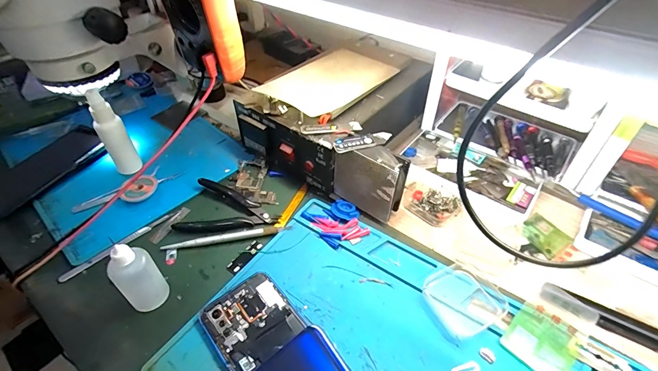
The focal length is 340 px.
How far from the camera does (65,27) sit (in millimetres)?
359

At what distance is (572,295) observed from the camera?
1.069 feet

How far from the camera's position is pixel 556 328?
12.23 inches

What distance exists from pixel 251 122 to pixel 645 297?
47.3 cm

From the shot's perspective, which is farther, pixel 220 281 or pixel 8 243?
pixel 8 243

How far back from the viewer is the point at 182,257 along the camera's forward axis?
1.248 ft

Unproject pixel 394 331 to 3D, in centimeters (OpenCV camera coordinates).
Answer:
(6.1, 13.5, 31.7)

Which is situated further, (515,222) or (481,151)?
(481,151)

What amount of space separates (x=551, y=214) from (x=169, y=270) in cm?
45.3

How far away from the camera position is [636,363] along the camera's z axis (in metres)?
0.291

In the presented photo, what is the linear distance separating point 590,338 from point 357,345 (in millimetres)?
207

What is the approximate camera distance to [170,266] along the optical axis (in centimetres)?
37.3

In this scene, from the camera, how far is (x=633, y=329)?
306 millimetres

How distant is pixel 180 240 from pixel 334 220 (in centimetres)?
17.8

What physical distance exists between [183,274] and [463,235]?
31.5cm

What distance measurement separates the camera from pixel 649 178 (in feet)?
1.386

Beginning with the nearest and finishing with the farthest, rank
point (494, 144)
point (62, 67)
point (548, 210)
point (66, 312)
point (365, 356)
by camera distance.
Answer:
point (365, 356), point (66, 312), point (62, 67), point (548, 210), point (494, 144)

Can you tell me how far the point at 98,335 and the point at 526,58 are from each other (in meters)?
0.588

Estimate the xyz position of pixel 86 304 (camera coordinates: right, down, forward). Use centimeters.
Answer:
(-24.2, 11.8, 34.1)

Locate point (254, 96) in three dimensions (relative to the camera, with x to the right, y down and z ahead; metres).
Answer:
(-0.098, -0.117, 0.451)

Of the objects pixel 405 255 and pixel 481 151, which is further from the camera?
pixel 481 151

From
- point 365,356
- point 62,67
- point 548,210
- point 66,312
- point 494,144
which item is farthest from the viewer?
point 494,144

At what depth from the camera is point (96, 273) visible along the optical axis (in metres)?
0.367
